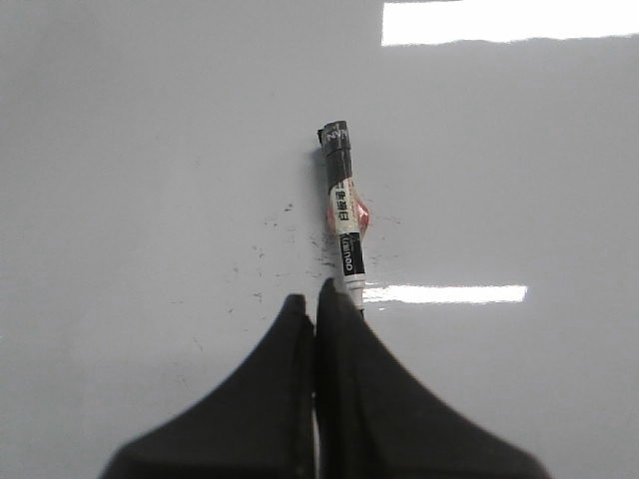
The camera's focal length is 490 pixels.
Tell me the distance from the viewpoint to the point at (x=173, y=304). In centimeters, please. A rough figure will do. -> approx. 34 cm
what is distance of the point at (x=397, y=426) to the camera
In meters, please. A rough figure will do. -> approx. 0.07 m
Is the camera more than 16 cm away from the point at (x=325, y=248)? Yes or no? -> yes
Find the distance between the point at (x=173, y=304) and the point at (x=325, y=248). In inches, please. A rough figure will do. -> approx. 4 in
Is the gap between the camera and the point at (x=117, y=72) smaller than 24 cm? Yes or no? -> no
